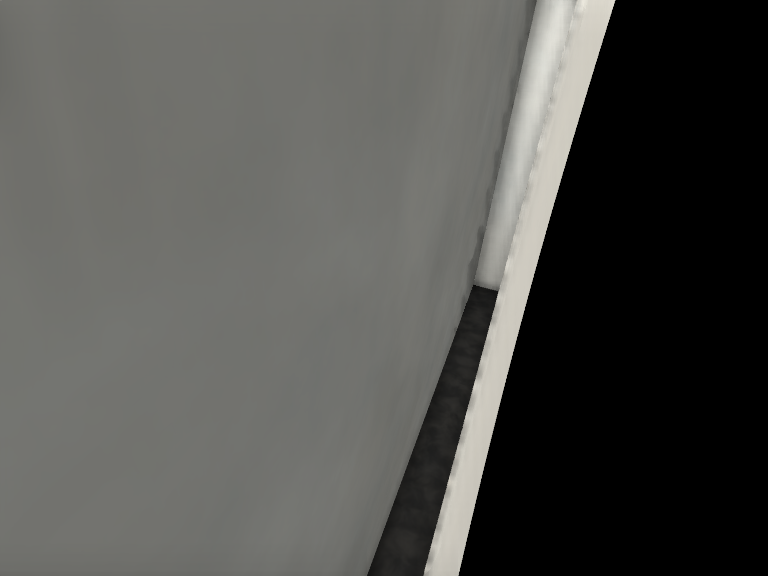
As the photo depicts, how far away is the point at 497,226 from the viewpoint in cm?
149.7

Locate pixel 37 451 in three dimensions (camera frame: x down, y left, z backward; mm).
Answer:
(41, 88, -106)

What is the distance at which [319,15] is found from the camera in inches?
6.92

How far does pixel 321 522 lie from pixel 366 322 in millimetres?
192

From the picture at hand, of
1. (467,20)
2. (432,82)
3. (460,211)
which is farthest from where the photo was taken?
(460,211)

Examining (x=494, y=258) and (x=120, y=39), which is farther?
(x=494, y=258)

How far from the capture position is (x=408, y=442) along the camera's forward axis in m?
0.898

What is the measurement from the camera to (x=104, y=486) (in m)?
0.130

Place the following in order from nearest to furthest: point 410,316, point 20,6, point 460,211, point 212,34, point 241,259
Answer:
point 20,6 → point 212,34 → point 241,259 → point 410,316 → point 460,211

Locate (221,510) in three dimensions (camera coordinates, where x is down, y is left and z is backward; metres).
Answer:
(0.108, 0.079, -0.204)

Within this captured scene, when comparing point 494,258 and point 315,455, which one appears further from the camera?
point 494,258

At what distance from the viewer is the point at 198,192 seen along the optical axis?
13.6cm

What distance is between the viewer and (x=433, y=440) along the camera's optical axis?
1.057m

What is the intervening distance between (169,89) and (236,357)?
10.8 centimetres

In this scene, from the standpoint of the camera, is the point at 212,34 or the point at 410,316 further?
the point at 410,316

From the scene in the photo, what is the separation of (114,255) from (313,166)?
11.0 cm

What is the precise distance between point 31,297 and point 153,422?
6.5cm

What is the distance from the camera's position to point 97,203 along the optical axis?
10.5 centimetres

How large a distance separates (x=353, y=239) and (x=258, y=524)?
0.603 feet

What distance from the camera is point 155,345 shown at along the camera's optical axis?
135 mm

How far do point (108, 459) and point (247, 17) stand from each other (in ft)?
0.481

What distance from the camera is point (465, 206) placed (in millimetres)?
800

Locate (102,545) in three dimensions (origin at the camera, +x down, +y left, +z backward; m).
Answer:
(0.083, 0.091, -0.135)
